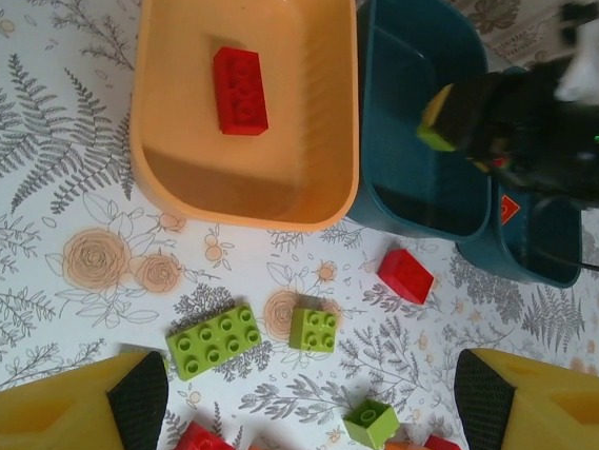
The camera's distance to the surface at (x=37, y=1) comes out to 272mm.
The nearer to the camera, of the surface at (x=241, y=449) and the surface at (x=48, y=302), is the surface at (x=48, y=302).
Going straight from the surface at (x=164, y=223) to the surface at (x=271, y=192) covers 90mm.
